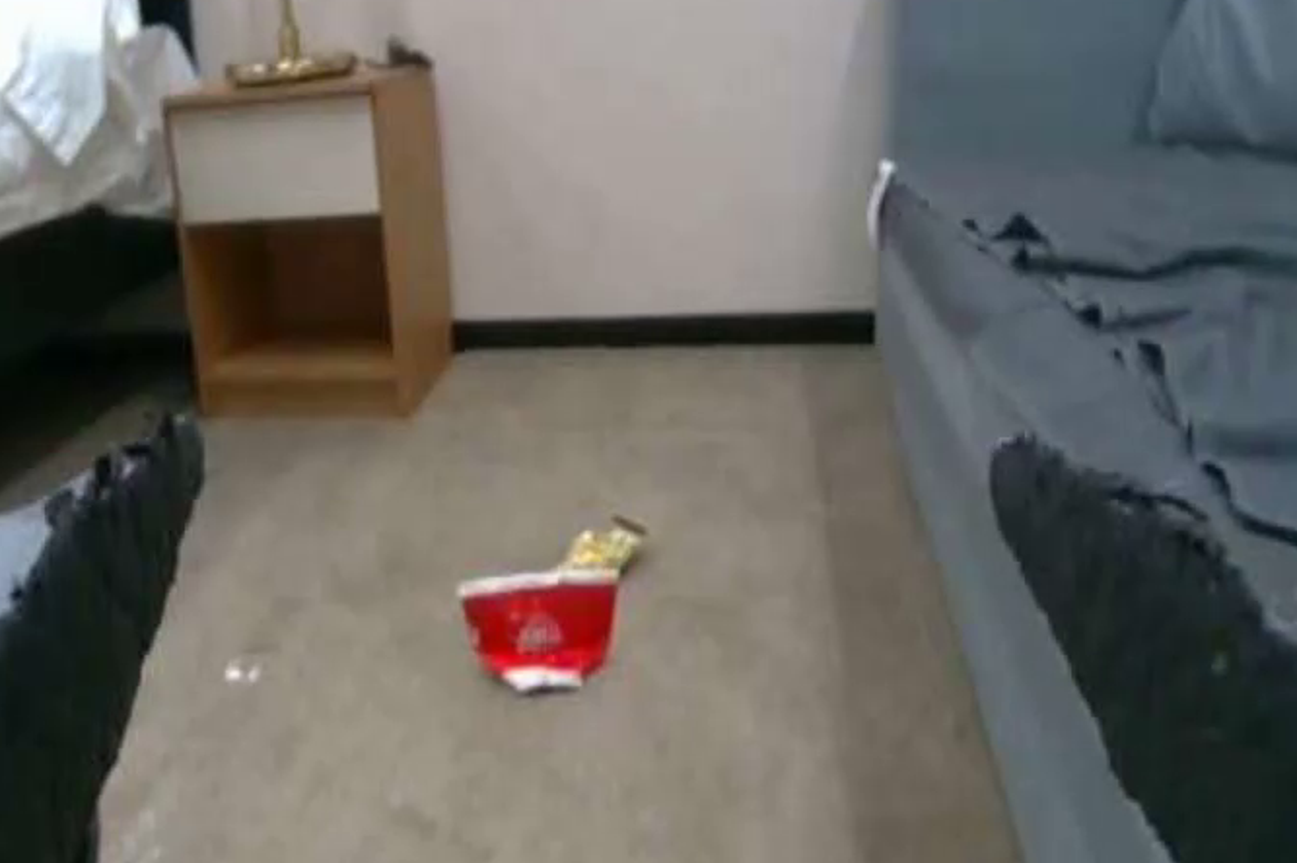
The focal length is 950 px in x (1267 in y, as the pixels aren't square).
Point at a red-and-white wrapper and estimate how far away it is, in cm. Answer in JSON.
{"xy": [541, 624], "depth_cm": 101.2}
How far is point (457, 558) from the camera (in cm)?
125.2
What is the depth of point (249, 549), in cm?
131.5
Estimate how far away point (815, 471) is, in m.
1.381
